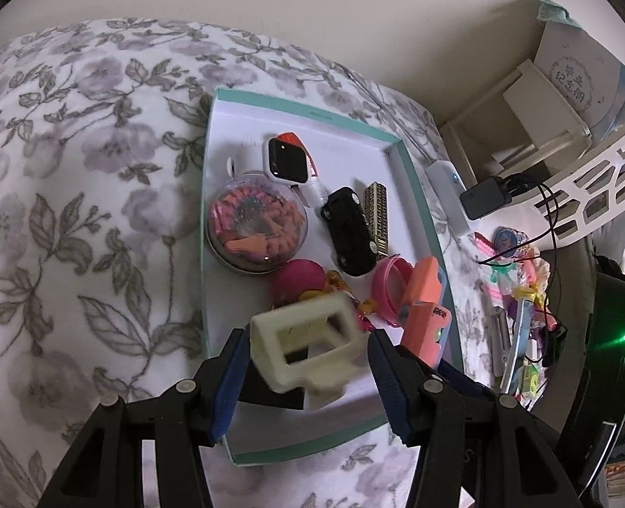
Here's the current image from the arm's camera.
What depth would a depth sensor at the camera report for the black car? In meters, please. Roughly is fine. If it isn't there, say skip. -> Approximately 0.22 m.
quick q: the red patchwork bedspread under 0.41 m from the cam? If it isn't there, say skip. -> skip
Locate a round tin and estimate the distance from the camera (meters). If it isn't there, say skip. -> x=256, y=229, 0.17 m
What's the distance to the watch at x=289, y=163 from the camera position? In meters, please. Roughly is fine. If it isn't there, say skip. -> Approximately 0.18 m.
